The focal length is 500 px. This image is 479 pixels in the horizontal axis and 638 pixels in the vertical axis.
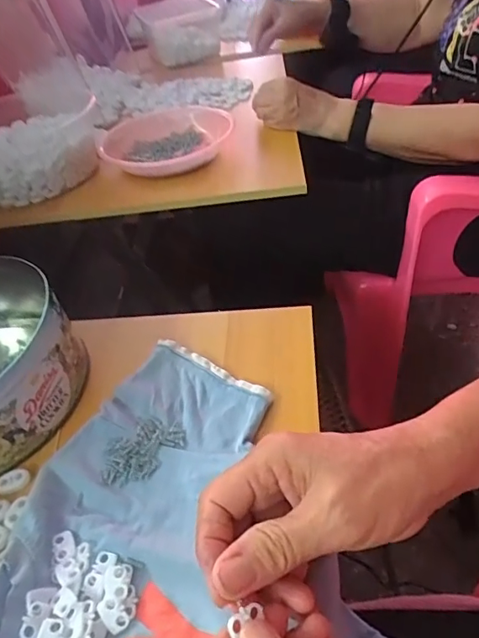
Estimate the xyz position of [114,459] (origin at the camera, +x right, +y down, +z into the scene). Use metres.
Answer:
(-0.087, 0.098, 0.346)

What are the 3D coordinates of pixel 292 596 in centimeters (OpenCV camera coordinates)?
(2.4, 12.9, 23.2)

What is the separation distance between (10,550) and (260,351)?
221 millimetres

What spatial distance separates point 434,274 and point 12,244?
0.677 metres

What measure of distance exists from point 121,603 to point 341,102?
2.099ft

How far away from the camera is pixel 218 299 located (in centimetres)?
90.3

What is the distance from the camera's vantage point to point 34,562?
290mm

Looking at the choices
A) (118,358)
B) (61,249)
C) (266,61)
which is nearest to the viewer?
(118,358)

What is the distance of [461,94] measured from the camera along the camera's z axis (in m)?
0.709

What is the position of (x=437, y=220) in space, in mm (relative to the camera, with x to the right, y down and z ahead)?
(255, -127, 641)

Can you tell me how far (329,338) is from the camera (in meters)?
0.901

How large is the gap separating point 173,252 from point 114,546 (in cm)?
59.8

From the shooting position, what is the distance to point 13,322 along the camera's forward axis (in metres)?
0.486

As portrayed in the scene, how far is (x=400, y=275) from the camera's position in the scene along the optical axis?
2.539ft

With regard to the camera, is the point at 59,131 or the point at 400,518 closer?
the point at 400,518

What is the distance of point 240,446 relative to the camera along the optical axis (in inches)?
13.23

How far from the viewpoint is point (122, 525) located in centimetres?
31.0

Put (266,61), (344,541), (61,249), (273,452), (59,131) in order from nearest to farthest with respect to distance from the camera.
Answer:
1. (344,541)
2. (273,452)
3. (59,131)
4. (61,249)
5. (266,61)

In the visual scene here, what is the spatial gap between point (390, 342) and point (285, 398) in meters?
0.546

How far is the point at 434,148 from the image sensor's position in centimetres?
65.5

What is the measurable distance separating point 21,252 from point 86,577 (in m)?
0.666

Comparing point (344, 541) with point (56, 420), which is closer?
point (344, 541)

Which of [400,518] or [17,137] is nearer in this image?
[400,518]
